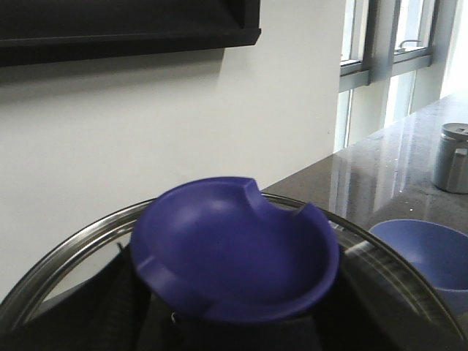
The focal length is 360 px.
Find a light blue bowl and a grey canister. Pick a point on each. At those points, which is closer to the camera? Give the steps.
Light blue bowl: at (434, 248), depth: about 49.8 cm
Grey canister: at (450, 170), depth: about 70.0 cm
Comparison: 49.8 < 70.0
Answer: light blue bowl
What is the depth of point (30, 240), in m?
0.426
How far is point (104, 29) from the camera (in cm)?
36.6
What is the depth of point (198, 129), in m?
0.564
